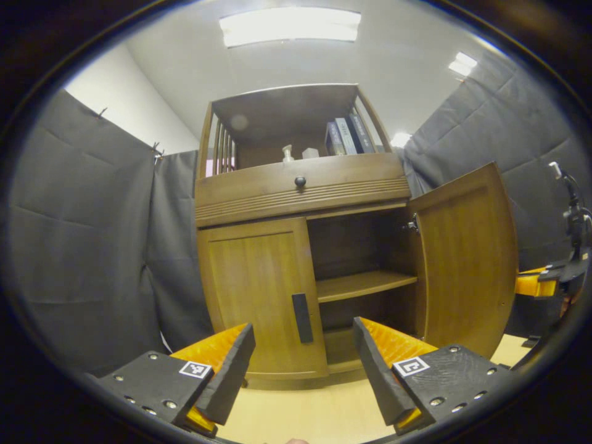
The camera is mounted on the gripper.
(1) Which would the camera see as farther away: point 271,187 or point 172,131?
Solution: point 172,131
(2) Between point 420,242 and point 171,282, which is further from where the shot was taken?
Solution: point 171,282
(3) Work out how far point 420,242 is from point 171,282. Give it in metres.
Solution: about 1.189 m
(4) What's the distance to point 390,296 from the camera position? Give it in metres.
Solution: about 0.658 m
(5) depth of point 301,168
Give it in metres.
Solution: about 0.512 m
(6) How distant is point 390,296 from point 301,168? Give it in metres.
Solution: about 0.624 m
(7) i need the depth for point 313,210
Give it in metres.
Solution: about 0.492 m
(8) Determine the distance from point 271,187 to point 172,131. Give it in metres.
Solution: about 2.198 m
